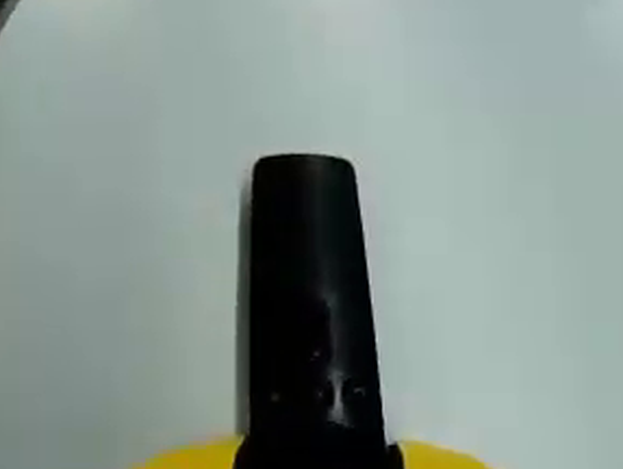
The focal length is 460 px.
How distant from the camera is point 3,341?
0.136m

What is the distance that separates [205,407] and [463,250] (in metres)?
0.104

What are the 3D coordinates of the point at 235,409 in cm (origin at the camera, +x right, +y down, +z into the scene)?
(-2.3, 5.3, 13.1)

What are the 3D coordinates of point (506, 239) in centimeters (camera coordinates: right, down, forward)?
(7.5, 0.2, 16.5)

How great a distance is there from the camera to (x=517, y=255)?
16.1 centimetres

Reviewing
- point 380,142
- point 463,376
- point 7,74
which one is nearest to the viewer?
point 463,376

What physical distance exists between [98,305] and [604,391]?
182 millimetres

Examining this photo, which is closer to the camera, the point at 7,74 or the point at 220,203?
the point at 220,203

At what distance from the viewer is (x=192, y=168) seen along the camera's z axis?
0.177 m

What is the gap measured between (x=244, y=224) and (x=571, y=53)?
0.225 m

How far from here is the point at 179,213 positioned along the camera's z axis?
0.544 ft

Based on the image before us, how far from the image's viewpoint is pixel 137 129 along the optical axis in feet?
0.611

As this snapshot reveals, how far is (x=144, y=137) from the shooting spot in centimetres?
18.4

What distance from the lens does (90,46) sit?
21.8 centimetres

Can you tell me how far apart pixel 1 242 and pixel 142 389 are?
0.089 meters

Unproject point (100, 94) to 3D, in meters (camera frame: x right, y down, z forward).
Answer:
(-0.102, -0.067, 0.198)

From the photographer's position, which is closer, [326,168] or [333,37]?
[326,168]

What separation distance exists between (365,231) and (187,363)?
0.253ft

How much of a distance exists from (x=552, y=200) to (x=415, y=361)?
0.094m

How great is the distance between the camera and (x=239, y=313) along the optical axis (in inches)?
5.81

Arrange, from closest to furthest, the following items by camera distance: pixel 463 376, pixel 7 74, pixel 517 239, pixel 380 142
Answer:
pixel 463 376 → pixel 517 239 → pixel 380 142 → pixel 7 74

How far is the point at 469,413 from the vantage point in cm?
13.2

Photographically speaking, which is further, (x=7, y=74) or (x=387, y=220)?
(x=7, y=74)
